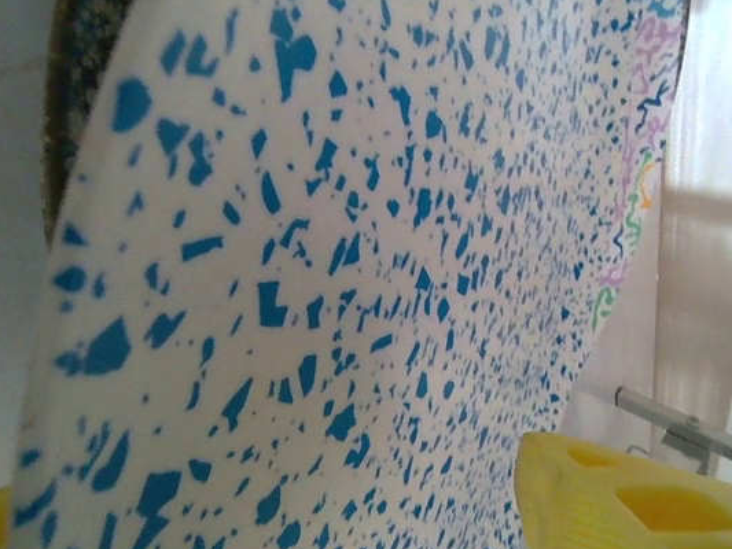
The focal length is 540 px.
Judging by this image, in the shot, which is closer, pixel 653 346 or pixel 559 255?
pixel 559 255

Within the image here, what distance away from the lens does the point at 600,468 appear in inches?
3.05

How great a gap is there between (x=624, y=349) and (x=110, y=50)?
0.438 metres

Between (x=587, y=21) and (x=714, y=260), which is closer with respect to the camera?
(x=587, y=21)

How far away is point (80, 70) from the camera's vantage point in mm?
76

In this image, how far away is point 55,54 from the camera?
0.073 m

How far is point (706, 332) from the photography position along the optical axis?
47.5cm

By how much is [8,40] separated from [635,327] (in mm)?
451

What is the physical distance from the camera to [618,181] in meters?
0.240

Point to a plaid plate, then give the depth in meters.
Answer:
(85, 14), 0.075 meters

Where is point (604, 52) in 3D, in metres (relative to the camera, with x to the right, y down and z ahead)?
(0.089, -0.083, 0.201)

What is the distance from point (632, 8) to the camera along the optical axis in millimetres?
205

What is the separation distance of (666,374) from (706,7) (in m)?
0.368

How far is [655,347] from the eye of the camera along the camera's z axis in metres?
0.528

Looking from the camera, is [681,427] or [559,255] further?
[681,427]

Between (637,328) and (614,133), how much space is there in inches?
10.60

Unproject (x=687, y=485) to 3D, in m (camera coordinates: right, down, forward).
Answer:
(0.042, 0.028, 0.073)

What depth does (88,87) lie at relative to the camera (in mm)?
78
